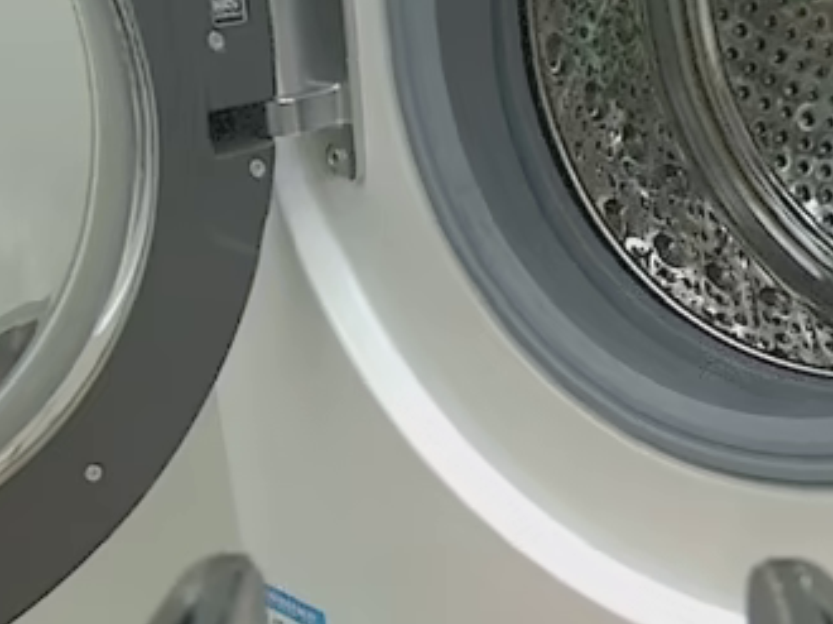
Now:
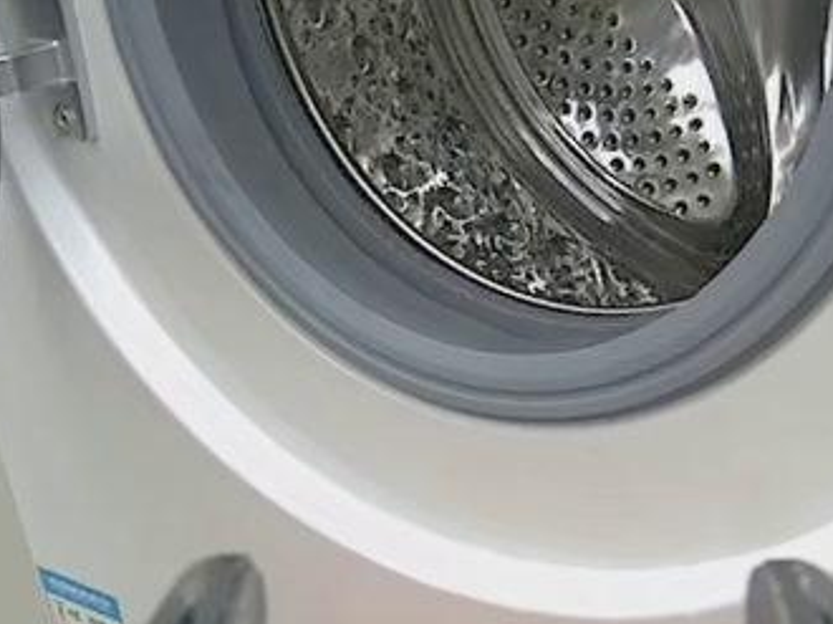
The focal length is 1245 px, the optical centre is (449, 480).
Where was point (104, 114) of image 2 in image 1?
[374, 155]
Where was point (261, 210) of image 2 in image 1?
[516, 257]
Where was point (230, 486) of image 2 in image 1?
[464, 520]
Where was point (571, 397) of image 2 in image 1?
[815, 462]
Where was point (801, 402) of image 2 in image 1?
out of view
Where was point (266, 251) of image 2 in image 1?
[517, 296]
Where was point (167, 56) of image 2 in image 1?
[442, 105]
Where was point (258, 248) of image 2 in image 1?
[510, 293]
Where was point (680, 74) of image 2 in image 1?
out of view
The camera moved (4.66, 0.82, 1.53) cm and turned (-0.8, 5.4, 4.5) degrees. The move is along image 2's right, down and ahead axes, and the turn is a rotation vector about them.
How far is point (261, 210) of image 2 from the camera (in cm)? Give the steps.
Match in image 1: (516, 257)
Lens distortion: small
Without the rotation = (516, 257) rotated by (0.8, -5.4, -4.5) degrees = (380, 239)
Parallax in x = 380 - 261 = 119 px
Pixels from centre = 380 - 449 = -69 px
Depth = (focal length * move right - pixels from centre * move ahead) / parallax = (1245 * 4.66 - (-69) * 1.53) / 119 = (5801.7 - (-105.57)) / 119 = 5907.27 / 119 = 49.6 cm
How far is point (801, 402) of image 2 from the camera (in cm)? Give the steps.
Match in image 1: out of view, so can't triangulate
Estimated depth ~ 40.4 cm
